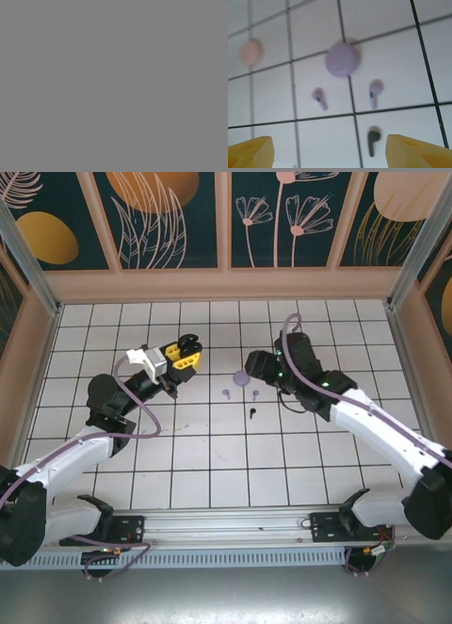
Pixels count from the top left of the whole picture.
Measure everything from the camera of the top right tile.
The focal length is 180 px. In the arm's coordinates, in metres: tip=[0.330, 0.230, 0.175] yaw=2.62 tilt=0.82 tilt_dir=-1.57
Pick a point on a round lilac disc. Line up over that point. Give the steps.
Round lilac disc: pixel (342, 58)
Going straight down, the gripper lands at: (388, 129)
Gap right in the image ~ -0.047 m
Gap up in the image ~ 0.093 m
Image right, in the arm's axes = (cos(yaw), sin(yaw)) = (cos(2.62), sin(2.62)) = (-0.867, 0.498)
Image up, in the arm's axes = (-sin(yaw), cos(yaw)) = (-0.498, -0.867)
Move = gap right * image right + gap up * image up = -0.047 * (-0.867, 0.498) + 0.093 * (-0.498, -0.867) = (-0.006, -0.104) m
New position = tip + move = (0.330, 0.230) + (-0.006, -0.104) = (0.324, 0.126) m
Distance to move = sqrt((-0.006)**2 + (-0.104)**2) = 0.104 m
Lined up before the move (within 0.02 m)? 0.104 >= 0.02, so no
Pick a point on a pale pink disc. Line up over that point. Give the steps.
Pale pink disc: pixel (251, 52)
Going straight down, the gripper lands at: (388, 129)
Gap right in the image ~ -0.232 m
Gap up in the image ~ 0.139 m
Image right, in the arm's axes = (cos(yaw), sin(yaw)) = (cos(2.62), sin(2.62)) = (-0.867, 0.498)
Image up, in the arm's axes = (-sin(yaw), cos(yaw)) = (-0.498, -0.867)
Move = gap right * image right + gap up * image up = -0.232 * (-0.867, 0.498) + 0.139 * (-0.498, -0.867) = (0.132, -0.236) m
New position = tip + move = (0.330, 0.230) + (0.132, -0.236) = (0.462, -0.006) m
Distance to move = sqrt(0.132**2 + (-0.236)**2) = 0.270 m
Lined up before the move (within 0.02 m)? 0.270 >= 0.02, so no
